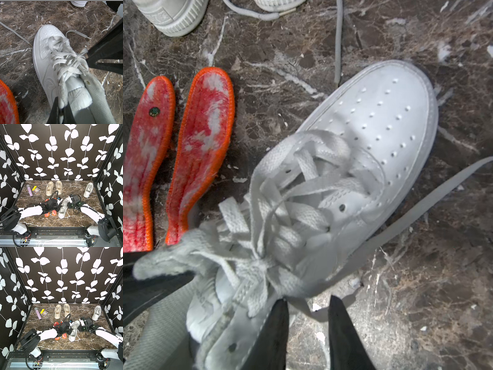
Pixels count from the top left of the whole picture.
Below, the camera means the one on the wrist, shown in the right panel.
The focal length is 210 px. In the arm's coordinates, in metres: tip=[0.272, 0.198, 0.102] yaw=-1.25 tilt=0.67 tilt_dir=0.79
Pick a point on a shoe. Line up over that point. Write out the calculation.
Shoe: at (380, 128)
Going straight down, the gripper lands at: (305, 308)
Error right in the picture: about 0.036 m
Error up in the picture: about 0.091 m
Picture right, in the arm's axes = (cos(yaw), sin(yaw)) = (cos(-1.25), sin(-1.25)) = (0.315, -0.949)
Picture up, in the arm's axes = (-sin(yaw), cos(yaw)) = (0.949, 0.315)
Move = error right * picture right + error up * picture up = 0.036 * (0.315, -0.949) + 0.091 * (0.949, 0.315) = (0.098, -0.005) m
Target = tip + move = (0.272, 0.198) + (0.098, -0.005) = (0.370, 0.193) m
Length of the move = sqrt(0.098^2 + (-0.005)^2) = 0.098 m
Lined up to begin with (within 0.02 m)? 0.098 >= 0.02, so no
